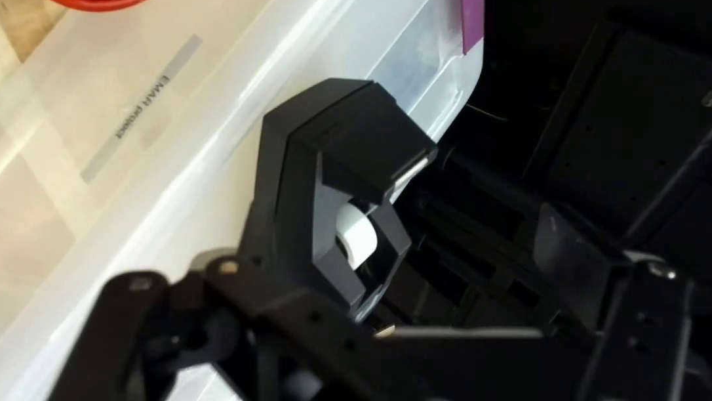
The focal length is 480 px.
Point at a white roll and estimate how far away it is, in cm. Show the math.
Location: (354, 228)
Edges: (340, 240), (373, 227)
Apparent size = sqrt((373 - 340)^2 + (240 - 227)^2) = 35 px
Actual size: about 1.9 cm
Distance from the camera = focal length * actual size / apparent size = 480 * 1.9 / 35 = 26.1 cm
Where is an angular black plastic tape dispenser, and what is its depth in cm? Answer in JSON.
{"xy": [345, 149], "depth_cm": 19.7}
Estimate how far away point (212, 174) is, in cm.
20.9
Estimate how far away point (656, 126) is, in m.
0.60
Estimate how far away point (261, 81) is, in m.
0.20
